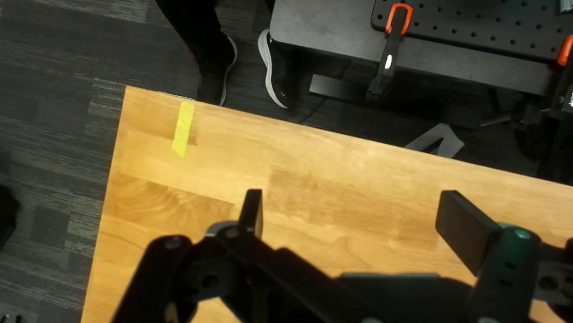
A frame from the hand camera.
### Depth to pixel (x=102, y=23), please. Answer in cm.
146.6

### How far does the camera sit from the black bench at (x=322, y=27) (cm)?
50.1

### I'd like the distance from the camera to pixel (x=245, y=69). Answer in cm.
136.8

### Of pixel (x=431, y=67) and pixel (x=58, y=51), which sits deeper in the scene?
pixel (x=58, y=51)

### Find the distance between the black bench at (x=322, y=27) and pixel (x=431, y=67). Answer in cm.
17.2

